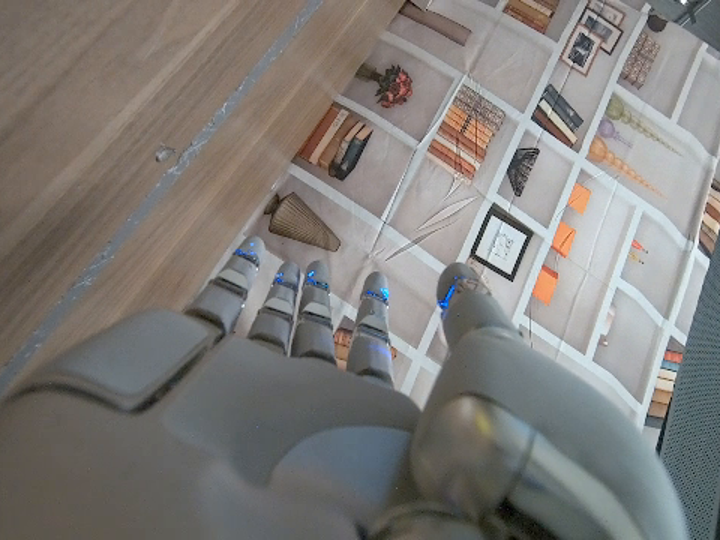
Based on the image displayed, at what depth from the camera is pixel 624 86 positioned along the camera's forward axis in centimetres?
81.2

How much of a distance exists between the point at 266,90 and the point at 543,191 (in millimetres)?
585

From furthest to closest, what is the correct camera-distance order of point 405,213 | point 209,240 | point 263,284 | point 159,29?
point 405,213
point 263,284
point 209,240
point 159,29

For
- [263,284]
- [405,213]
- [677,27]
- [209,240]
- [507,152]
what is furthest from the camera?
[677,27]

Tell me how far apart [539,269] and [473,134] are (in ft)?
0.90

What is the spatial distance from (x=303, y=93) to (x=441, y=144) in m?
0.31

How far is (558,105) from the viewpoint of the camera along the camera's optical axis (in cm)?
75.5

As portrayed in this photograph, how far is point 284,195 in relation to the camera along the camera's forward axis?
0.57m

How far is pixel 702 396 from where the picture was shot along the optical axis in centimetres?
129.5

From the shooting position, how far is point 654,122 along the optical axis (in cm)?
81.2

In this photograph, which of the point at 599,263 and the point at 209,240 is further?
the point at 599,263

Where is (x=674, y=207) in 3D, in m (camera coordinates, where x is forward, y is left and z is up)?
(0.779, -0.680, 0.124)

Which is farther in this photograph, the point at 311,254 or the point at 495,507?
the point at 311,254

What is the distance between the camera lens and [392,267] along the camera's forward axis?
58.7 centimetres

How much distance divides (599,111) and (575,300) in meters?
0.40

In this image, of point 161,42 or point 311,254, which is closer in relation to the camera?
point 161,42

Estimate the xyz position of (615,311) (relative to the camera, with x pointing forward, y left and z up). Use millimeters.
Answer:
(693, -502, -77)

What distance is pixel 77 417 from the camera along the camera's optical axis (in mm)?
49

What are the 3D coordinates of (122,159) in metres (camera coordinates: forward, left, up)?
(0.203, 0.151, 0.065)

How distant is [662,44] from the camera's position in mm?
863

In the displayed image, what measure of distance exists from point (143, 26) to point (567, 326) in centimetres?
73.5

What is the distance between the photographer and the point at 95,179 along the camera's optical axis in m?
0.19

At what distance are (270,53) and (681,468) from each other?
1742 mm
